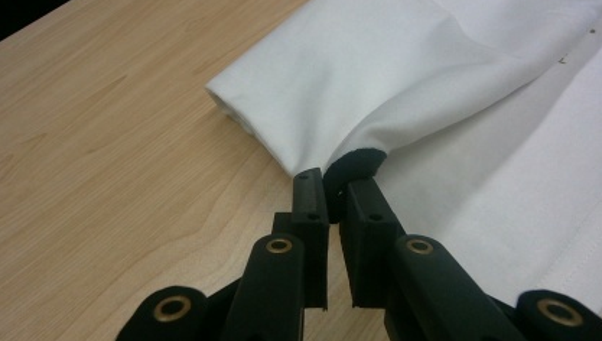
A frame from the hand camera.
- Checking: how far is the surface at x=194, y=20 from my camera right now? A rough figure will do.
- Roughly 28 centimeters.
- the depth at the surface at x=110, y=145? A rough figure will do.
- Maybe 21 centimeters.
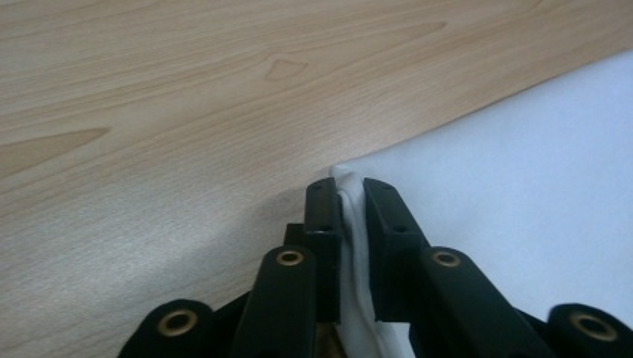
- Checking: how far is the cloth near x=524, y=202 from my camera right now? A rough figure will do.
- Roughly 12 centimeters.
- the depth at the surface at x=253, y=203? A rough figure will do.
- Maybe 11 centimeters.
